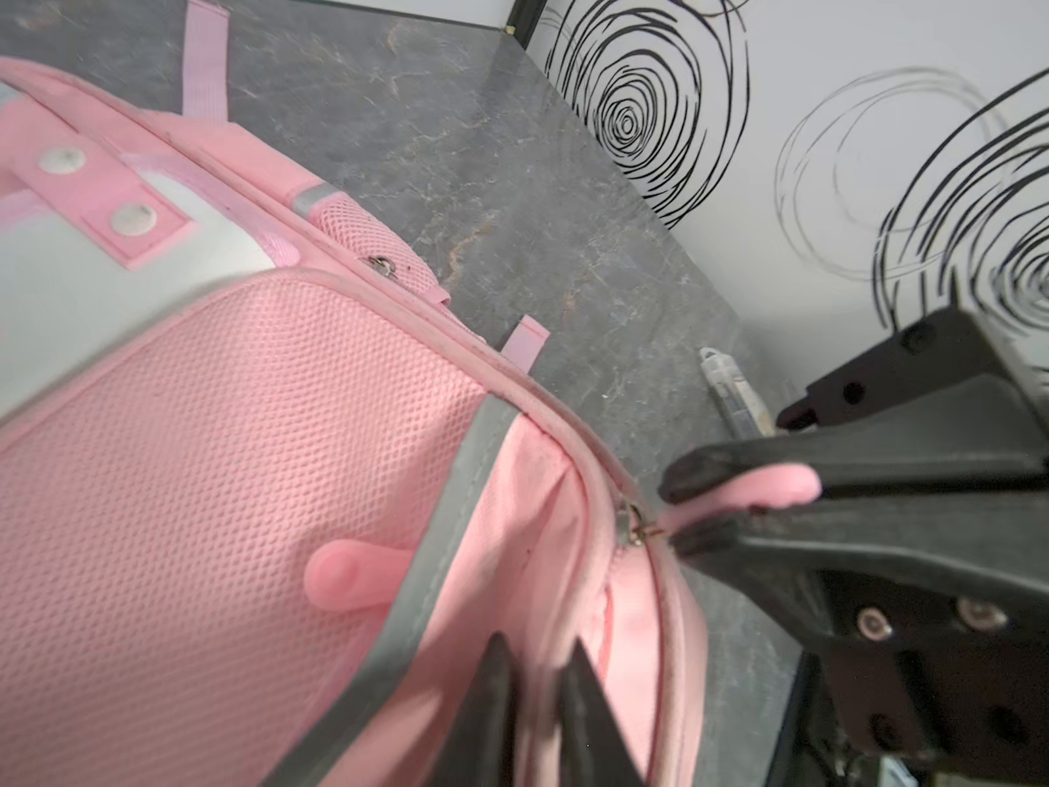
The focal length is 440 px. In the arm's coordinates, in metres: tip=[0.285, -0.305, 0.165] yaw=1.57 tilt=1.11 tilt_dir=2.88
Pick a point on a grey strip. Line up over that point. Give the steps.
Grey strip: pixel (410, 616)
Where the gripper would land: (374, 686)
Offset right in the picture: about -0.023 m, after correcting for the viewing angle (in raw pixels, the point is right of the landing spot)
Offset up in the picture: about 0.007 m
Picture right, in the arm's axes = (cos(yaw), sin(yaw)) = (cos(1.57), sin(1.57)) = (0.001, 1.000)
Picture up, in the arm's axes = (-sin(yaw), cos(yaw)) = (-1.000, 0.001)
Move = offset right * picture right + offset up * picture up = -0.023 * (0.001, 1.000) + 0.007 * (-1.000, 0.001) = (-0.007, -0.023) m
New position = tip + move = (0.285, -0.305) + (-0.007, -0.023) = (0.278, -0.328) m
Length of the move = sqrt((-0.007)^2 + (-0.023)^2) = 0.024 m
Already lined up (within 0.02 m)? 0.024 >= 0.02, so no
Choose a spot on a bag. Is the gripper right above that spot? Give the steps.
Bag: pixel (248, 493)
Where the gripper would land: (374, 686)
Offset right in the picture: about -0.064 m
Offset up in the picture: about 0.036 m
Picture right, in the arm's axes = (cos(yaw), sin(yaw)) = (cos(1.57), sin(1.57)) = (0.001, 1.000)
Picture up, in the arm's axes = (-sin(yaw), cos(yaw)) = (-1.000, 0.001)
Move = offset right * picture right + offset up * picture up = -0.064 * (0.001, 1.000) + 0.036 * (-1.000, 0.001) = (-0.036, -0.064) m
New position = tip + move = (0.285, -0.305) + (-0.036, -0.064) = (0.249, -0.369) m
Length of the move = sqrt((-0.036)^2 + (-0.064)^2) = 0.073 m
Lined up (within 0.02 m)? 0.073 >= 0.02, so no
